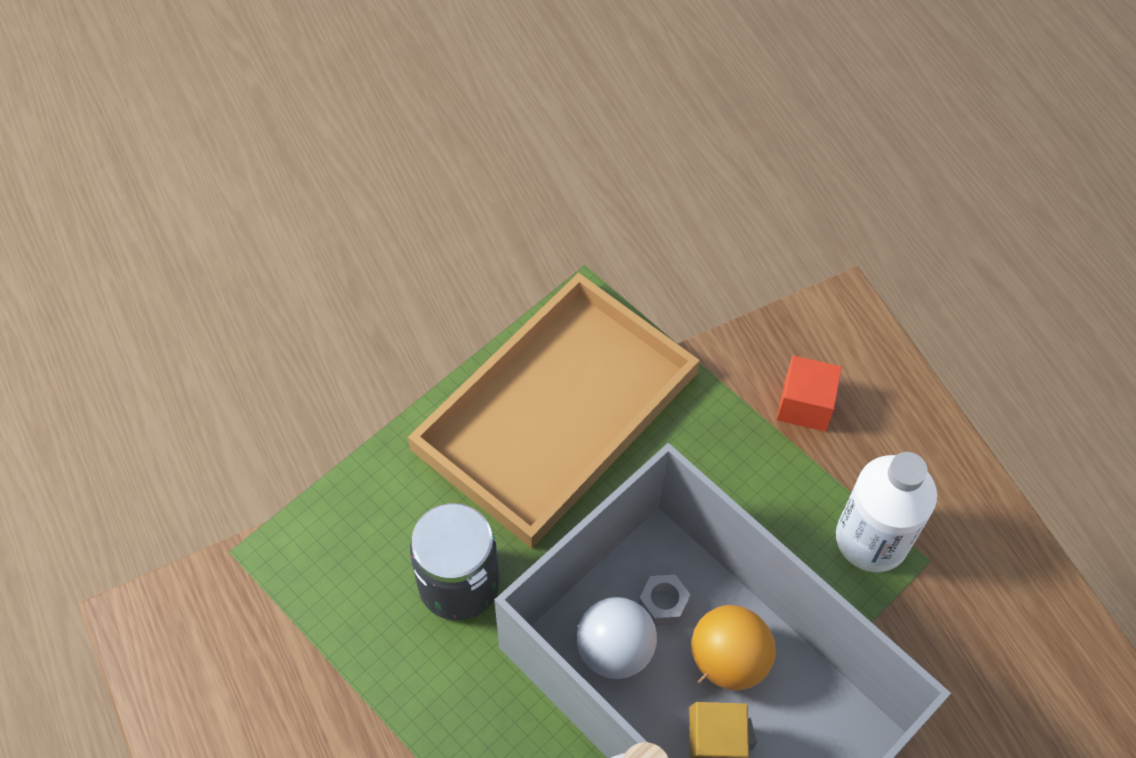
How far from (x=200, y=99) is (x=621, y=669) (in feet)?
6.266

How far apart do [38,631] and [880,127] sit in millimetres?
1766

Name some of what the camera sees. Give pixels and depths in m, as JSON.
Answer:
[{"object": "block", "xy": [809, 393], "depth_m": 1.270}, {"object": "bottle", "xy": [886, 511], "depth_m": 1.142}]

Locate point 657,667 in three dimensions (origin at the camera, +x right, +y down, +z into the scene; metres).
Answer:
(0.077, 0.248, 1.184)

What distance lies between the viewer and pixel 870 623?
3.555ft

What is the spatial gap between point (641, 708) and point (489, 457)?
272mm

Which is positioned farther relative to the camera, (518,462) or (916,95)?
(916,95)

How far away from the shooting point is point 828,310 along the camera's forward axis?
137.0 centimetres

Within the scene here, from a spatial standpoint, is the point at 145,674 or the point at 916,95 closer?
the point at 145,674

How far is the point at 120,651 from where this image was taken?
3.906ft

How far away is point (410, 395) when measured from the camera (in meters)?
2.369

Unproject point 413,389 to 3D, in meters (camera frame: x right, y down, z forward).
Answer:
(-0.268, 0.018, 2.375)

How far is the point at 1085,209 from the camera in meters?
2.581

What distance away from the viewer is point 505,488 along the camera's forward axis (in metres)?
1.266

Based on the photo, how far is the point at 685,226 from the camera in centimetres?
255.1

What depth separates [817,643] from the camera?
118.0cm

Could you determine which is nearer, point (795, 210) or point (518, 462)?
point (518, 462)

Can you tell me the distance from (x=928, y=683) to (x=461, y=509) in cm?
39.8
